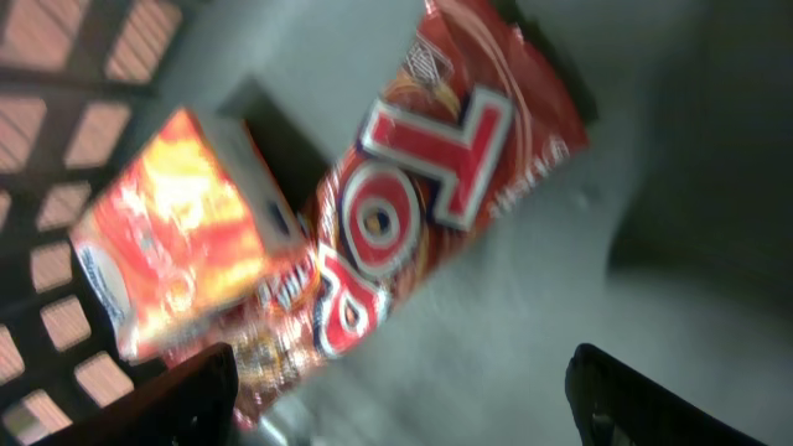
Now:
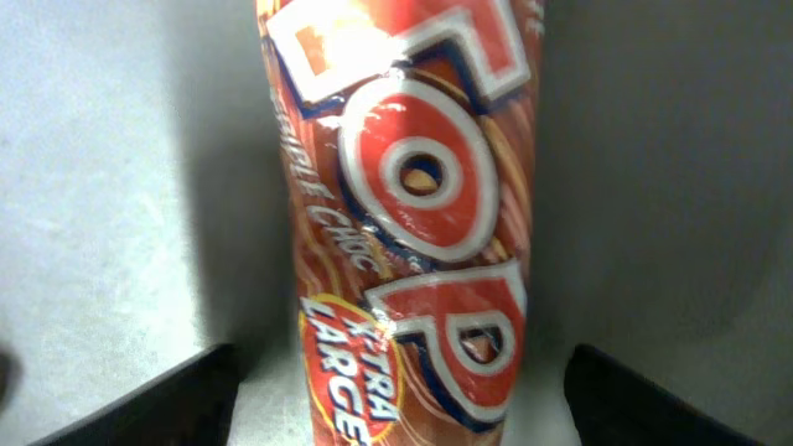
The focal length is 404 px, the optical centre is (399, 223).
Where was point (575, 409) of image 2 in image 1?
on the gripper
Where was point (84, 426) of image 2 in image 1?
on the gripper
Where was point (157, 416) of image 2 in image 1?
on the gripper
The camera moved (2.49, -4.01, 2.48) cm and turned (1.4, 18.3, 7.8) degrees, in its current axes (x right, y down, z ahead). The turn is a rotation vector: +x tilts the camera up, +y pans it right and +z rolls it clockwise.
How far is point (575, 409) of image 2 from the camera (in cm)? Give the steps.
Match in image 1: it moves with the camera, so can't triangulate
Depth by eye ≈ 8.9 cm
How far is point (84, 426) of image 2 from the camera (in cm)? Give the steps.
Match in image 1: it moves with the camera, so can't triangulate
Depth by eye ≈ 5.8 cm
